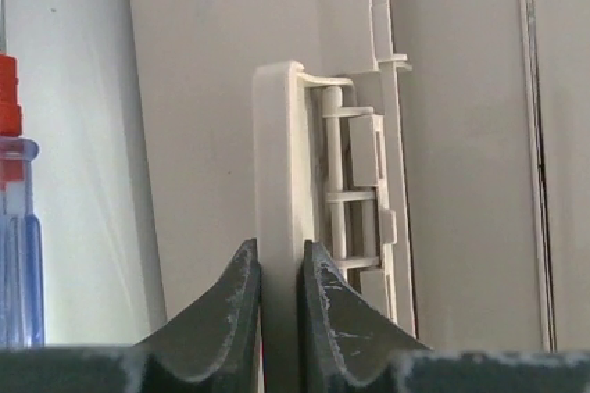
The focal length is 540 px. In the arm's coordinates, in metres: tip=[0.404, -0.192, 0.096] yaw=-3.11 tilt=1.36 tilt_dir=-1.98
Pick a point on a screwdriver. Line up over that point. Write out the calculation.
Screwdriver: pixel (3, 245)
Spot straight below the gripper: (64, 265)
Error right in the image ≈ -0.031 m
Error up in the image ≈ 0.004 m
Image right, in the arm's axes = (cos(yaw), sin(yaw)) = (cos(-3.11), sin(-3.11)) = (-1.000, -0.032)
Image up, in the arm's axes = (-sin(yaw), cos(yaw)) = (0.032, -1.000)
Move = error right · image right + error up · image up = -0.031 · (-1.000, -0.032) + 0.004 · (0.032, -1.000) = (0.031, -0.003) m
New position = tip + move = (0.404, -0.192) + (0.031, -0.003) = (0.435, -0.195) m
Length of the move = √(0.031² + (-0.003)²) = 0.031 m
Lined up before moving (within 0.02 m)? 0.031 ≥ 0.02, so no
